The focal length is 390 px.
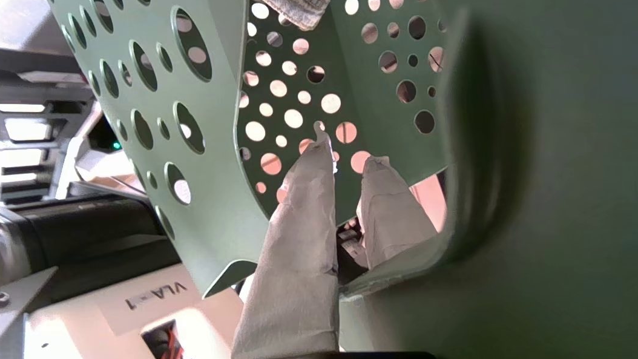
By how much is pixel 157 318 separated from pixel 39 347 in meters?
0.107

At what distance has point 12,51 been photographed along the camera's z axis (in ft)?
1.104

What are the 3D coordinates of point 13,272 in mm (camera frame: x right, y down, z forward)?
(-313, 95, 388)

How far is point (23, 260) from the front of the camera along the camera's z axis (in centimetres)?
38.6

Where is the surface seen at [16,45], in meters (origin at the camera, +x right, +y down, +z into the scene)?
(-0.265, -0.117, 0.332)

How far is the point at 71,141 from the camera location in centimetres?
61.4

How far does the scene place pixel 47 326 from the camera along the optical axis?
13.94 inches

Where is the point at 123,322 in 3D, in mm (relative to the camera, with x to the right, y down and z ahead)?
(-202, 147, 394)

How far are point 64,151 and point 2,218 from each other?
0.801 feet

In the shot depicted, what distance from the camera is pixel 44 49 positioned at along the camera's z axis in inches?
13.85

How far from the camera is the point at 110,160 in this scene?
69.5 cm

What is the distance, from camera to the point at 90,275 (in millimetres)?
399

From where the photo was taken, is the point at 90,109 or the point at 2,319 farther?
the point at 90,109

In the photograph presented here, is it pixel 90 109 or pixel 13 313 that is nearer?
pixel 13 313

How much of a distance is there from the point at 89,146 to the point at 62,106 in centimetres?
13.6

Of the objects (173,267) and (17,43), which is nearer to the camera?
(17,43)

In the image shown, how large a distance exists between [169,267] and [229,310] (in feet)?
0.290

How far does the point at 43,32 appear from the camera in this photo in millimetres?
330

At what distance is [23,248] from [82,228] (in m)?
0.060

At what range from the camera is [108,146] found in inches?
26.25

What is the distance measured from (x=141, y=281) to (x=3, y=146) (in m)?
0.340
